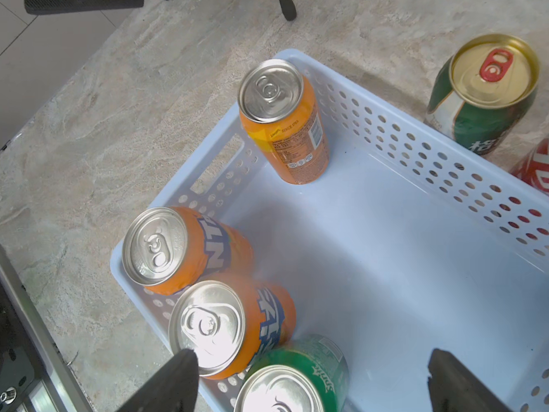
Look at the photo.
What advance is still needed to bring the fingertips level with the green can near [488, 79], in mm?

Something like 141 millimetres.

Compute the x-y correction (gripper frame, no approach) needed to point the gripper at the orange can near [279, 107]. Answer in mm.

Go 28 millimetres left and 53 millimetres up.

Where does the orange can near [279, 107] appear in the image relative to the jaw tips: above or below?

In the image, the orange can near [279, 107] is above the jaw tips.

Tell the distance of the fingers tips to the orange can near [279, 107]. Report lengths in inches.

Approximately 6.8 inches.

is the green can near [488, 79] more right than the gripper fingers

yes

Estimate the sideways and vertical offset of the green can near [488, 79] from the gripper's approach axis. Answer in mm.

The gripper should go 117 millimetres right and 74 millimetres up.

